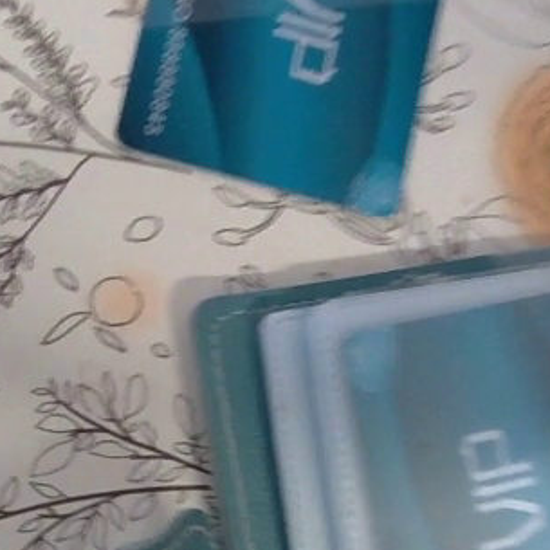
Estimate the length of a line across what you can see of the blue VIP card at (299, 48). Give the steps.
True size: about 5.3 cm
Edges: (145, 18), (421, 73)
Size in the image = sqrt((421 - 145)^2 + (73 - 18)^2) = 281 px
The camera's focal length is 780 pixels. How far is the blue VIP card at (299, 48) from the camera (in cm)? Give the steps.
Depth = focal length * true size / size in the image = 780 * 5.3 / 281 = 14.7 cm
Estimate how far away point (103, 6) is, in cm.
13.9
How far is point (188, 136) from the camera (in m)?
0.14
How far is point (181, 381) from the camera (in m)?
0.14
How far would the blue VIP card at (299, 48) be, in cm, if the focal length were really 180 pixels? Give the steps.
Depth = focal length * true size / size in the image = 180 * 5.3 / 281 = 3.4 cm
